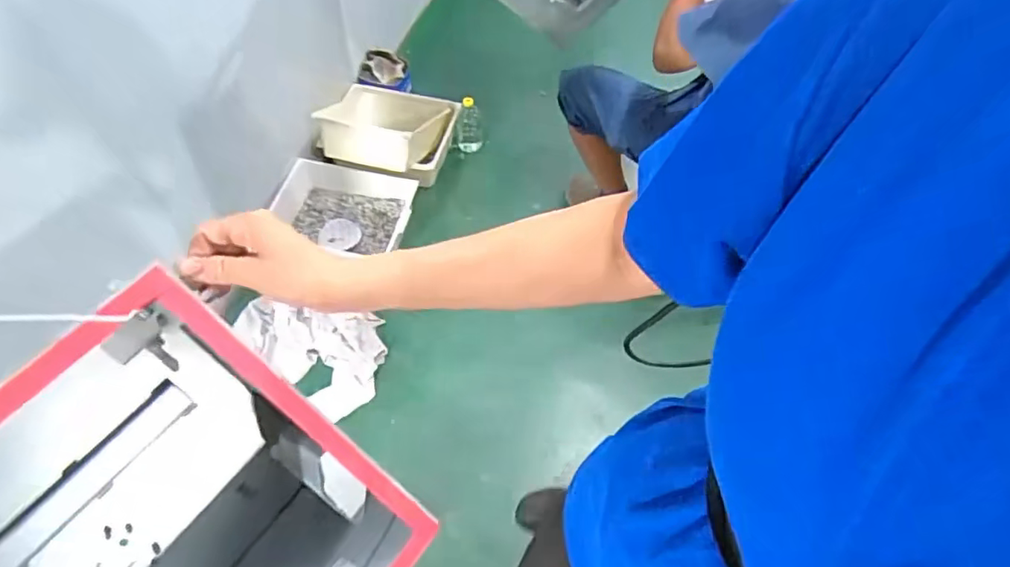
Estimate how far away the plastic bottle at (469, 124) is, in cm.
170.7
